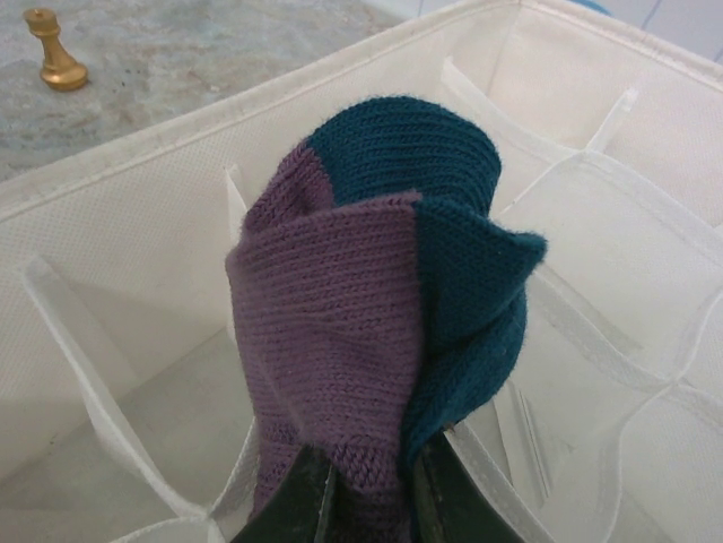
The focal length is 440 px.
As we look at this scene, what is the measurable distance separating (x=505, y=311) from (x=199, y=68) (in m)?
0.34

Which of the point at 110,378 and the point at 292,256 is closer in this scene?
the point at 292,256

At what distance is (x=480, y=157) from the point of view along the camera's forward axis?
84 millimetres

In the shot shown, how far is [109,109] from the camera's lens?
0.30 meters

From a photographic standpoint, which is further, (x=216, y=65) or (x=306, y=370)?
(x=216, y=65)

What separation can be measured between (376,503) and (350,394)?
0.02 meters

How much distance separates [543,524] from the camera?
0.17m

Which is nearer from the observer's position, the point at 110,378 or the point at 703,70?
the point at 110,378

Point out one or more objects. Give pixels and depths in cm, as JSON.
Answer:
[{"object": "rolled socks", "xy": [362, 307], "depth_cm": 7.8}]

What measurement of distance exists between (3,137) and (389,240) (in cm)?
31.4

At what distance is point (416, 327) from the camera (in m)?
0.08

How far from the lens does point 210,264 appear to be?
183mm

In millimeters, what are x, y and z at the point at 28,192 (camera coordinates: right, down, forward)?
(-92, -22, 119)

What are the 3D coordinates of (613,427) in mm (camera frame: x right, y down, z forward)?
(113, 71, 200)

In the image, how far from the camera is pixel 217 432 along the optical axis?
7.14 inches

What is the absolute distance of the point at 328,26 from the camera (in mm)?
412

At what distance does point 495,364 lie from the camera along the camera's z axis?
0.297ft

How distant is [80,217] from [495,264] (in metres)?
0.12
